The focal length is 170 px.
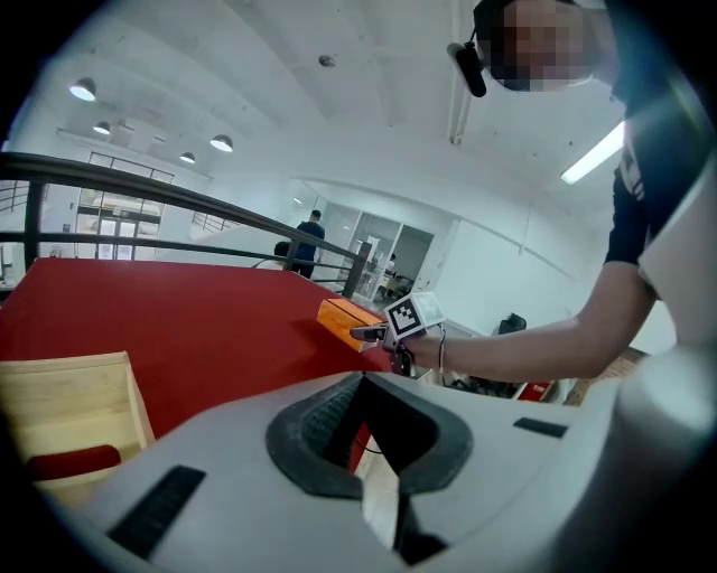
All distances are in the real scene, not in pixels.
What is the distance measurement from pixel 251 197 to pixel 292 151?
158.1 cm

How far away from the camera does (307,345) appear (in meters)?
0.392

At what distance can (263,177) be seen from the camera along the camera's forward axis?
3.423 m

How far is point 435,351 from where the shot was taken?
0.860 ft

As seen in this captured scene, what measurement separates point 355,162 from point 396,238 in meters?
2.275

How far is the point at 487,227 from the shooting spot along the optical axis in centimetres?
206.0

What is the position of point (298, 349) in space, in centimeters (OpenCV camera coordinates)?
(-14.4, 14.6, 36.1)

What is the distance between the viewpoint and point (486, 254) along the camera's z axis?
2135 millimetres

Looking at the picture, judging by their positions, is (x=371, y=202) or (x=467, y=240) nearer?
(x=467, y=240)

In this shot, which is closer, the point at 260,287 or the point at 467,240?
the point at 260,287

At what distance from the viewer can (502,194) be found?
194.3 centimetres

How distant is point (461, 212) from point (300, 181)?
3597mm

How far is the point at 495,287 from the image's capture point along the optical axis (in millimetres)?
2112

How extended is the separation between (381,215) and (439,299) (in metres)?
2.996

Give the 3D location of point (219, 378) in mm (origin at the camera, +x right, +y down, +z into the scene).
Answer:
(-220, 143, 196)

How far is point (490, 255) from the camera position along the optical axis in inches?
83.43

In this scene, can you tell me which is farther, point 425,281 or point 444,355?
point 425,281
